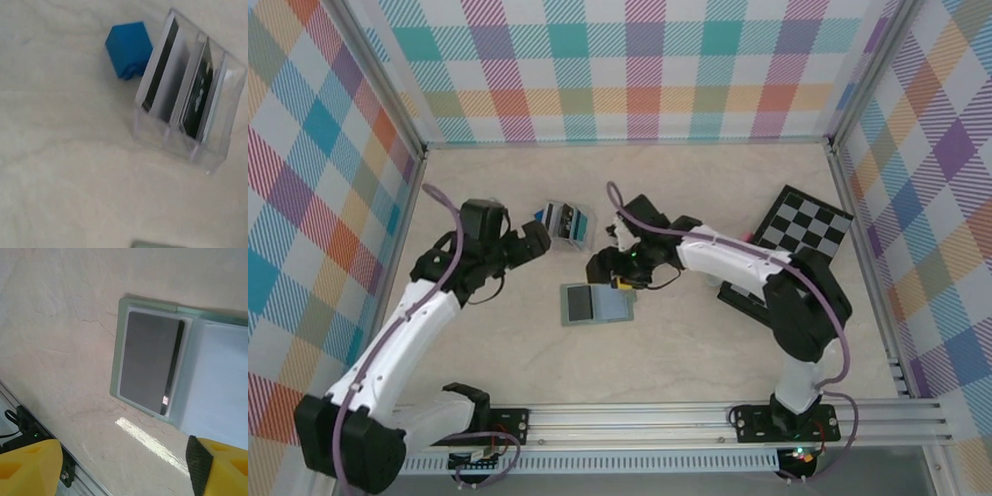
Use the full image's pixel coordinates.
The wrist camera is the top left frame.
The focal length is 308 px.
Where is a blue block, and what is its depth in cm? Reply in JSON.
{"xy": [129, 48], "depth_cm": 27.8}
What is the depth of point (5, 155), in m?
0.254
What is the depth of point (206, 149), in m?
0.271
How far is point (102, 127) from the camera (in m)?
0.289
